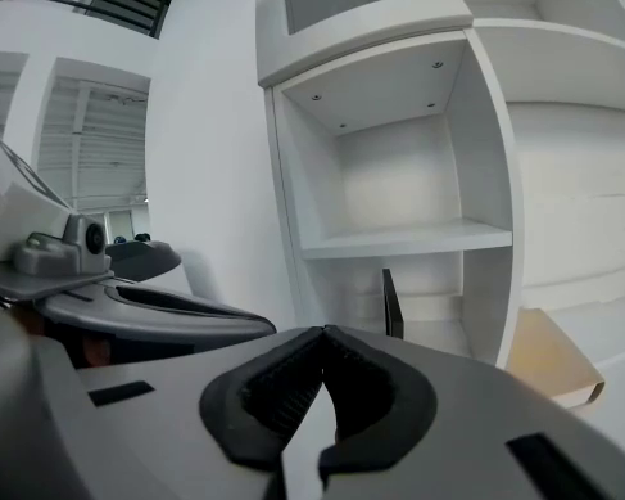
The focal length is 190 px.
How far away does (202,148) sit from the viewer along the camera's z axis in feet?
2.294

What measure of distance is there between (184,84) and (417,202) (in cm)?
122.5

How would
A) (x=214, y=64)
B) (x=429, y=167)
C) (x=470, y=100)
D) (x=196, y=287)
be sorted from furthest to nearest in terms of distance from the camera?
(x=196, y=287) > (x=214, y=64) > (x=429, y=167) > (x=470, y=100)

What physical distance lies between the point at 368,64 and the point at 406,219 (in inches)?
12.49

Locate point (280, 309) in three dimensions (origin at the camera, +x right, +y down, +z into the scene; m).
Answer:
(-0.112, 0.205, 0.664)

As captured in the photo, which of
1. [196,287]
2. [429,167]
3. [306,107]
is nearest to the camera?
[306,107]

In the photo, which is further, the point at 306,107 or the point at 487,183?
the point at 306,107

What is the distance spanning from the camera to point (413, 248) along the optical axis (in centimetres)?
19.7

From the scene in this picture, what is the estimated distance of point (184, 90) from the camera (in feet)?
2.340

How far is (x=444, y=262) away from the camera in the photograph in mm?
385

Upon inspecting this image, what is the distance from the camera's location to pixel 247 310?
2.469 ft

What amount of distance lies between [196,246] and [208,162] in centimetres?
37.9

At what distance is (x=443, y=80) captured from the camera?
193mm

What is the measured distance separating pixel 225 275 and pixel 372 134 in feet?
2.394

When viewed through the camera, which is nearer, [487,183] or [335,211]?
[487,183]

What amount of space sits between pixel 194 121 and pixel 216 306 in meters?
0.969

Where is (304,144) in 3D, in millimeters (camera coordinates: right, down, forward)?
(-14, -167, 283)

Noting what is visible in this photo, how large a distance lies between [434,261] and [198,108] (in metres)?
1.067

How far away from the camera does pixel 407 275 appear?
43.2cm

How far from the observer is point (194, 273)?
899mm

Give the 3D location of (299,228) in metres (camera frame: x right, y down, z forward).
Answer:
(-0.018, -0.030, 0.262)

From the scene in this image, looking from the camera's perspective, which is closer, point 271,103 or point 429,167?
point 271,103

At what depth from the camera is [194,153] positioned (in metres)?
0.732
